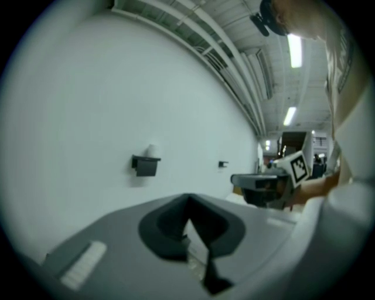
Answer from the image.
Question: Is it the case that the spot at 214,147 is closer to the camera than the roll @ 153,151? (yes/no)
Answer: no

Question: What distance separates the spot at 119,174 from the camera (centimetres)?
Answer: 48.6

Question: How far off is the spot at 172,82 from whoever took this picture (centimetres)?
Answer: 71.2

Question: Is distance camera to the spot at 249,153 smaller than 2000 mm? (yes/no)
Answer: no

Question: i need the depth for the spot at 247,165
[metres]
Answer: 2.452

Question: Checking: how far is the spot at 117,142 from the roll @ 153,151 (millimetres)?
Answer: 240

